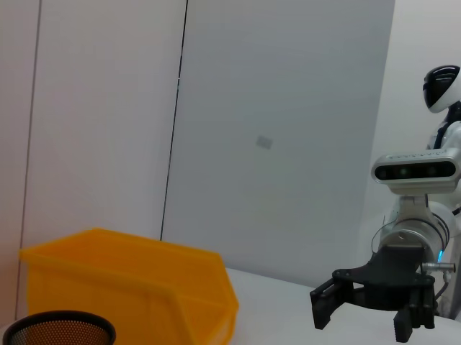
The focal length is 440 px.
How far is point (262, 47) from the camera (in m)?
0.853
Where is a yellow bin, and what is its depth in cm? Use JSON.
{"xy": [166, 294], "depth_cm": 41.5}
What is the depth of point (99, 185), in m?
0.694
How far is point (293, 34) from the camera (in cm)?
83.6
